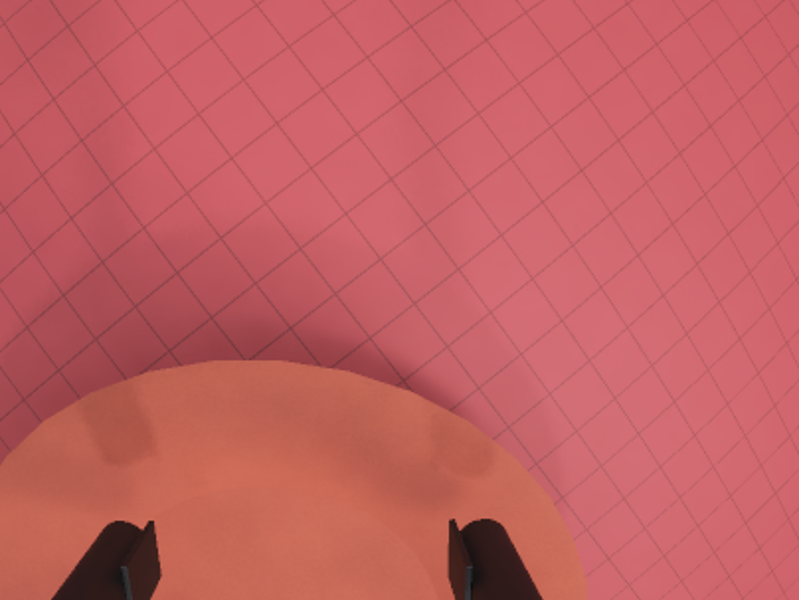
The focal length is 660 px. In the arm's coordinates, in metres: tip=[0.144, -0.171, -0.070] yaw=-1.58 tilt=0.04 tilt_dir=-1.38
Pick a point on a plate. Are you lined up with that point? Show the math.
Plate: at (267, 547)
Going straight down, the gripper lands at: (302, 505)
Offset right in the image ~ -0.010 m
Offset up in the image ~ -0.012 m
Image right, in the arm's axes = (cos(yaw), sin(yaw)) = (cos(-1.58), sin(-1.58)) = (-0.009, -1.000)
Image up, in the arm's axes = (-sin(yaw), cos(yaw)) = (1.000, -0.009)
Move = offset right * image right + offset up * image up = -0.010 * (-0.009, -1.000) + (-0.012) * (1.000, -0.009) = (-0.012, 0.010) m
Target = tip + move = (0.144, -0.171) + (-0.012, 0.010) = (0.132, -0.161) m
Length of the move = sqrt((-0.012)**2 + 0.010**2) = 0.016 m
Lined up (within 0.02 m)? 0.016 < 0.02, so yes
